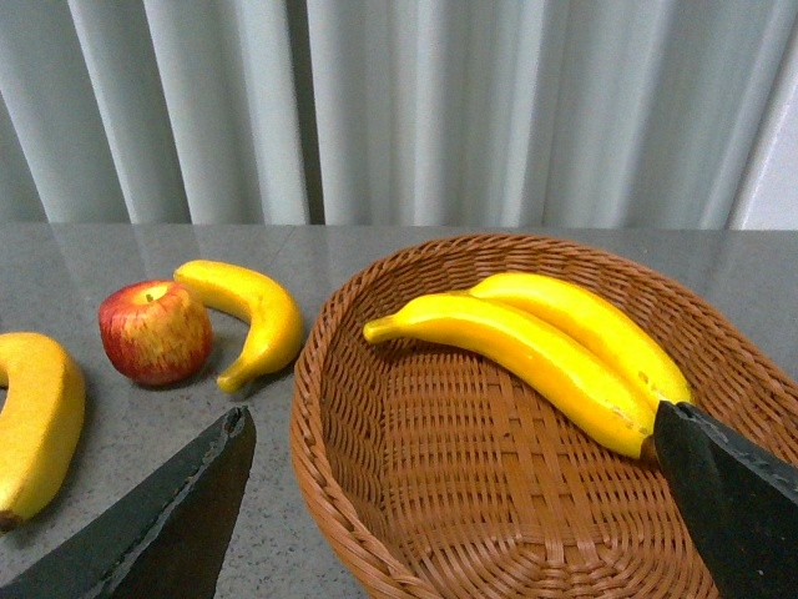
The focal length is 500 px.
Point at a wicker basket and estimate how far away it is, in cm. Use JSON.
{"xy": [450, 486], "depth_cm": 27.1}
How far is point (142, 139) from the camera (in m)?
0.607
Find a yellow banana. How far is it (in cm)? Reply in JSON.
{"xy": [580, 312], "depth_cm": 35.1}
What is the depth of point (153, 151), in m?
0.620
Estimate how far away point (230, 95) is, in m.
0.607
